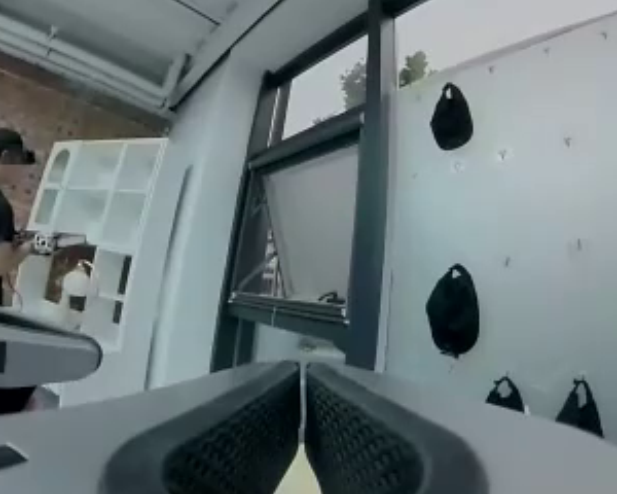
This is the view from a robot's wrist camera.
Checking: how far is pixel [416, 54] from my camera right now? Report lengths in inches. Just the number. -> 47
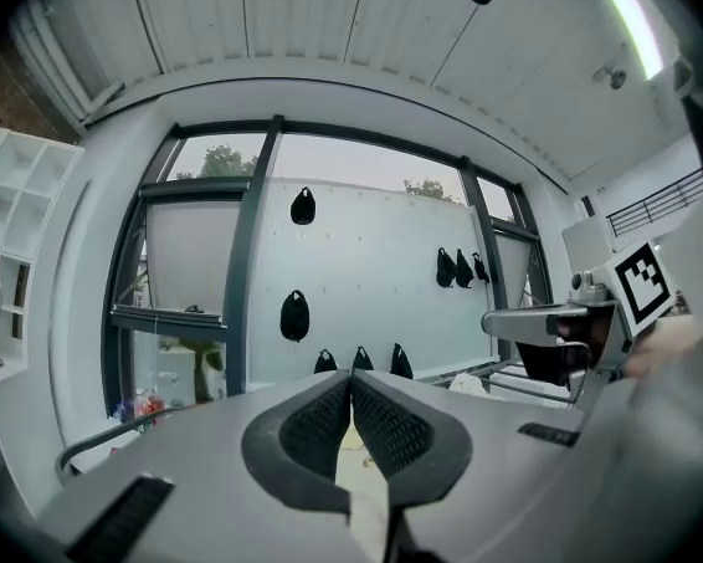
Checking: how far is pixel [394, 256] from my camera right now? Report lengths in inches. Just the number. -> 45
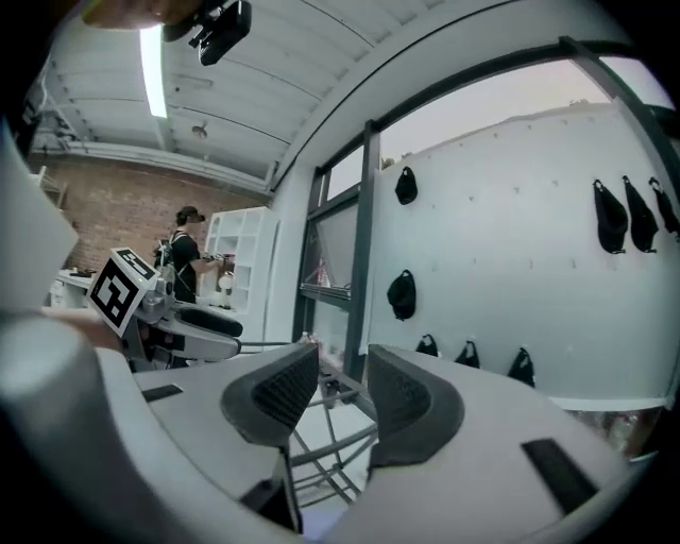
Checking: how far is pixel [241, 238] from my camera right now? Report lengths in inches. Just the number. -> 67
